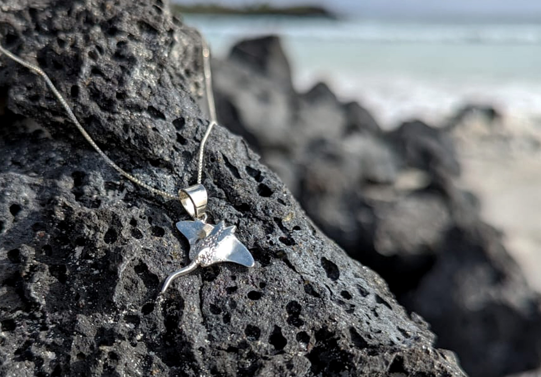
the manta ray pendant at (206, 237) z-depth ... 20cm.
the pendant bail depth (from camera) ... 21cm.
the pendant tail depth estimate ... 20cm.
depth of the spot at pixel (336, 299) ... 20cm.
the spot at pixel (204, 303) camera depth ... 20cm.
the spot at pixel (158, 257) depth from viewpoint ... 21cm.
measured distance the manta ray pendant at (206, 237) to the pendant tail at (178, 274) ... 1cm.
